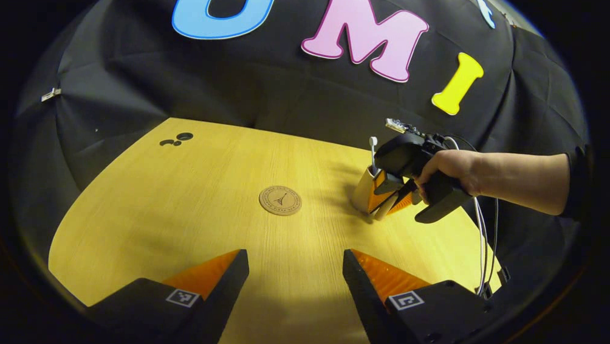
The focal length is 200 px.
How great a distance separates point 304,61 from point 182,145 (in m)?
0.429

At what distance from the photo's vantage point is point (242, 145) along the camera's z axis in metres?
0.538

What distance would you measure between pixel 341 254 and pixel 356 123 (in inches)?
18.69

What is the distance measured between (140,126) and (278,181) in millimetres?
568

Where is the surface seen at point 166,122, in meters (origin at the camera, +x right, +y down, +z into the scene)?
(-0.488, -0.195, 0.538)

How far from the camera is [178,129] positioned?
520 millimetres

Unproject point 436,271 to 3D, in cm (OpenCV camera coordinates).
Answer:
(28.8, 24.6, 29.9)

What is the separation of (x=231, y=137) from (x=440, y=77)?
0.745 m

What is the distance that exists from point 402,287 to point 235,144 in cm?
54.1

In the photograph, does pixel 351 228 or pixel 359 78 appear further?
pixel 359 78

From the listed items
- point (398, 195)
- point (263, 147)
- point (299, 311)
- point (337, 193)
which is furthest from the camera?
point (263, 147)

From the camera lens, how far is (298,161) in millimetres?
538

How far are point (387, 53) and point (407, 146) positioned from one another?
0.407 meters

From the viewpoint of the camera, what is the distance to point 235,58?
426 millimetres

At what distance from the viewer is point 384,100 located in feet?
1.809

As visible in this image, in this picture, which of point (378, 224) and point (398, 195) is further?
point (378, 224)

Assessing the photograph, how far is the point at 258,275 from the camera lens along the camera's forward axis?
25.0 cm

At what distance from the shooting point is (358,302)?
0.095 m

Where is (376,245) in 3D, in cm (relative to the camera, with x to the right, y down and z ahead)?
(14.4, 16.7, 34.8)

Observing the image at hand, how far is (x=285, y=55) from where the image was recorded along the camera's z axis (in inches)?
17.22

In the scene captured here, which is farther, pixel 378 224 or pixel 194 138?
pixel 194 138

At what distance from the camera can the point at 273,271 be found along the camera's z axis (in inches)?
10.36

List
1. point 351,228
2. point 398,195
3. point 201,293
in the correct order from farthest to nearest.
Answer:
point 351,228 → point 398,195 → point 201,293
